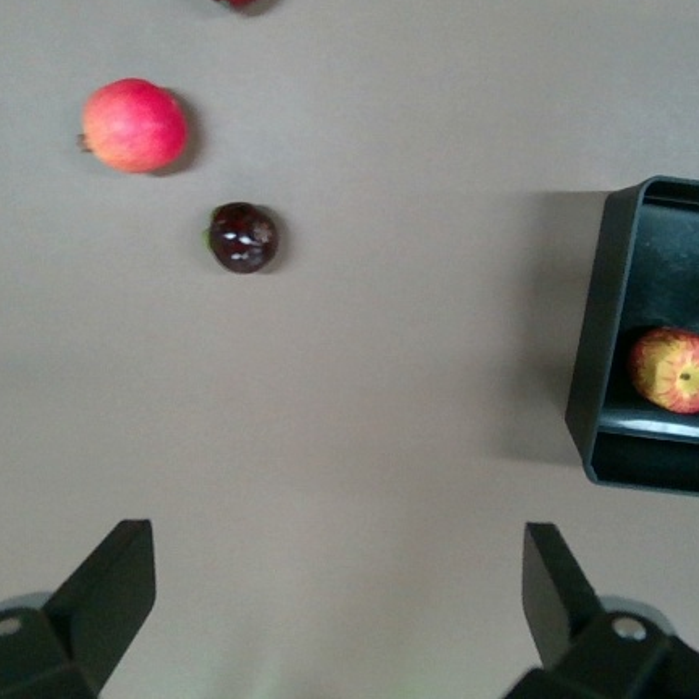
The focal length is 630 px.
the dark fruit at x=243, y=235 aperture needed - 2.3 inches.
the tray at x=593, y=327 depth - 21.2 inches.
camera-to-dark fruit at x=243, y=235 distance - 20.4 inches.
